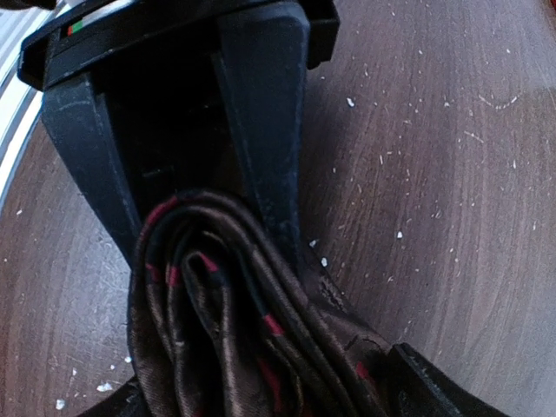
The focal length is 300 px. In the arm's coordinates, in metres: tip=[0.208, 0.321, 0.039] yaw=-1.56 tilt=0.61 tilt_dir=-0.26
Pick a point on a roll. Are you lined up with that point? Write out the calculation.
Roll: at (226, 339)
Where the gripper would land if lowered vertically: (286, 364)
Offset right in the picture ≈ -0.020 m
Offset up in the picture ≈ 0.020 m
Picture right, in the arm's axes = (cos(yaw), sin(yaw)) = (cos(-1.56), sin(-1.56)) = (0.011, -1.000)
Picture up, in the arm's axes = (-sin(yaw), cos(yaw)) = (1.000, 0.011)
Move = offset right · picture right + offset up · picture up = -0.020 · (0.011, -1.000) + 0.020 · (1.000, 0.011) = (0.020, 0.020) m
Target = tip + move = (0.208, 0.321) + (0.020, 0.020) = (0.228, 0.341) m
Length of the move = √(0.020² + 0.020²) = 0.028 m
Lined up (within 0.02 m)? 0.028 ≥ 0.02, so no
